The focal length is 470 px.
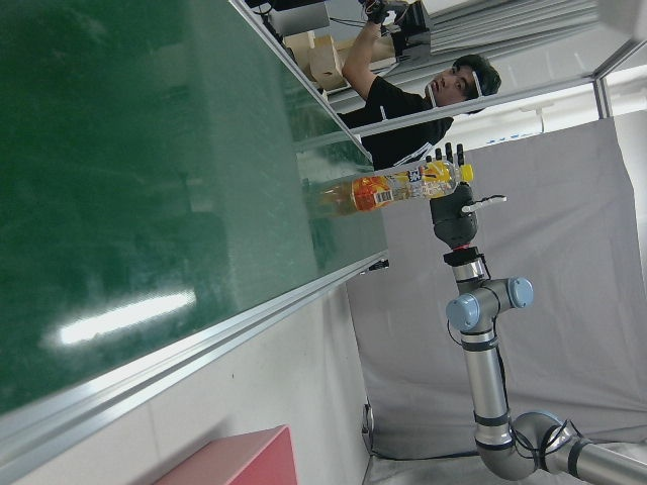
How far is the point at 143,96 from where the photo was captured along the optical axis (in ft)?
0.791

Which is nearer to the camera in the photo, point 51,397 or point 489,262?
point 51,397

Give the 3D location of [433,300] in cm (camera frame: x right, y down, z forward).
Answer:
(36.6, 19.8, 158.0)

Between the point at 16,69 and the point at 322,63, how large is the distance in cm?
173.6

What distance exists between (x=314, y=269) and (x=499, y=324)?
1190mm

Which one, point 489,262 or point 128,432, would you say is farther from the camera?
point 489,262

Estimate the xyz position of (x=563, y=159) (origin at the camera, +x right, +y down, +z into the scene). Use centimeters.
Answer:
(75.7, -26.4, 147.9)

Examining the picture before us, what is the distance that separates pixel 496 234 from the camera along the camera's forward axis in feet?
5.002

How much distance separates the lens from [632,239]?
4.724 ft

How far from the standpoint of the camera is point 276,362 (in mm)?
894

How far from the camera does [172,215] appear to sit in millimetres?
247

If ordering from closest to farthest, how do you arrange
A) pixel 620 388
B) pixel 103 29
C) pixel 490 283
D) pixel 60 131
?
pixel 60 131, pixel 103 29, pixel 490 283, pixel 620 388

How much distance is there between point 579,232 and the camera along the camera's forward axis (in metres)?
1.469

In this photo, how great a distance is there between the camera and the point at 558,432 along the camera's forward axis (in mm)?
1094

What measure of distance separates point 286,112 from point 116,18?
29.0cm

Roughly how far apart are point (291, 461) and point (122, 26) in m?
0.554

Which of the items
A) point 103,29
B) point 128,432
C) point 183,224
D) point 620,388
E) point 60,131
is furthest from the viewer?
point 620,388

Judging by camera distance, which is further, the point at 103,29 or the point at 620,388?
the point at 620,388

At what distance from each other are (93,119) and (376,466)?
59.60 inches

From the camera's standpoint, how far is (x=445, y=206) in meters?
1.224

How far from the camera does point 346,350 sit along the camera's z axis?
147.7 centimetres

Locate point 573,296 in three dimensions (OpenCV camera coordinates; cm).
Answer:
(78.6, 17.2, 147.2)

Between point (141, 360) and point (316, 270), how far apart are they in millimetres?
322
